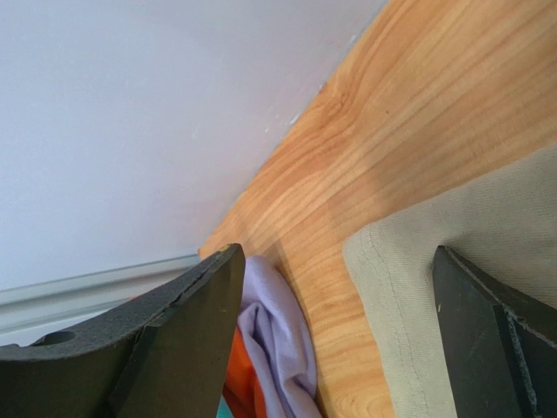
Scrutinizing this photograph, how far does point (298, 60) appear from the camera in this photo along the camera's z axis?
178 mm

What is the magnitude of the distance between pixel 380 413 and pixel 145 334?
5.98 inches

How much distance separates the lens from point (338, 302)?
21.4cm

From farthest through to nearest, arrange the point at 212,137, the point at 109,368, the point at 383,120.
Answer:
the point at 212,137
the point at 383,120
the point at 109,368

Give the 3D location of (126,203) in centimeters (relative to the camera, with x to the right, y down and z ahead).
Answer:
(-9.1, -0.3, 28.4)

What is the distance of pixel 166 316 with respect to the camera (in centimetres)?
8.9

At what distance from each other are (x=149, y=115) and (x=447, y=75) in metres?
0.123

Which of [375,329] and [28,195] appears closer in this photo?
[375,329]

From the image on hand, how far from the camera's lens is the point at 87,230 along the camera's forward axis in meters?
0.310

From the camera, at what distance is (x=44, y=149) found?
0.200m

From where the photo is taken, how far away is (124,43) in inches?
5.86

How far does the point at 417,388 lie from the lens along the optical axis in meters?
0.169

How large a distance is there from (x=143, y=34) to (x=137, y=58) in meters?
0.013

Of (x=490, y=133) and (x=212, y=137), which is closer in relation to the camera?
(x=490, y=133)

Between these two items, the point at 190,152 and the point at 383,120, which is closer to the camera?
the point at 383,120

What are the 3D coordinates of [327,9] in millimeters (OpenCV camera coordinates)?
(17, -70, 152)

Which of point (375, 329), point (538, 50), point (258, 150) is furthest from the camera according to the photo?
point (258, 150)

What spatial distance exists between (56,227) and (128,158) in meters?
0.095

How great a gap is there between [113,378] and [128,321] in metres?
0.020

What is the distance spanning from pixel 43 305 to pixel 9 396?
1.316ft

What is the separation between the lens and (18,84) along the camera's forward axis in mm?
157

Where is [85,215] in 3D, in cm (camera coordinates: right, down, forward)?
(-11.4, 0.4, 28.4)

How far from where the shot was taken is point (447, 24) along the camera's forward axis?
0.131 metres
